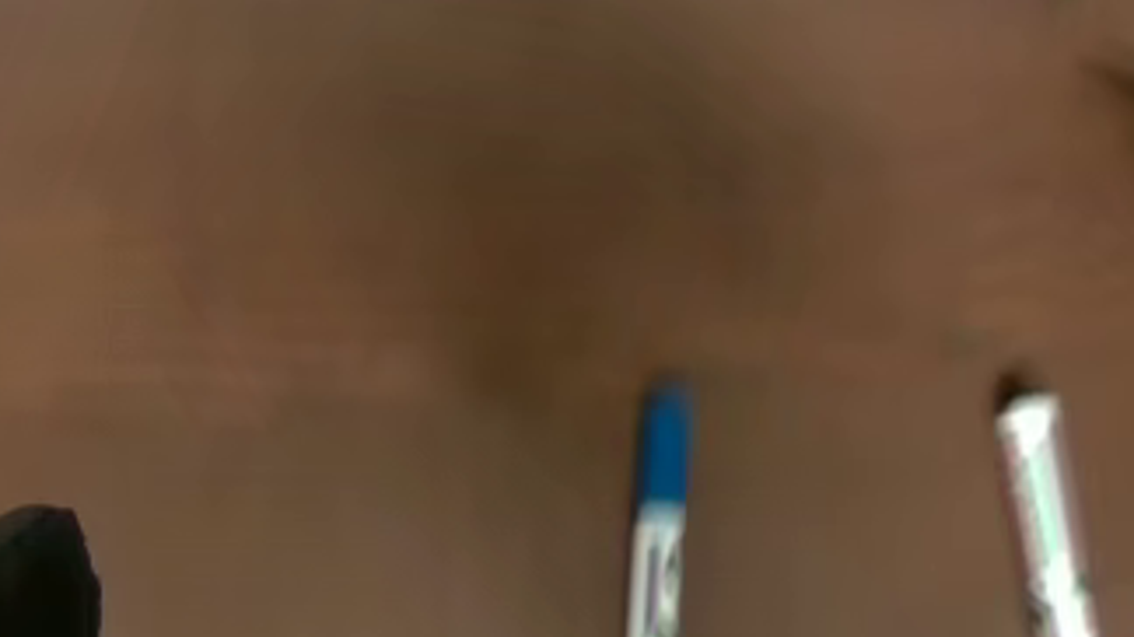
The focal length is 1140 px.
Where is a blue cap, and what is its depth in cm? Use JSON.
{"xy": [666, 428], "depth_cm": 37.0}
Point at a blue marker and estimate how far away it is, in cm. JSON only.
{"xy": [659, 516], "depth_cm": 35.4}
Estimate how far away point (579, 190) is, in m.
0.41
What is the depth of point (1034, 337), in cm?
39.0
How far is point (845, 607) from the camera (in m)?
0.35
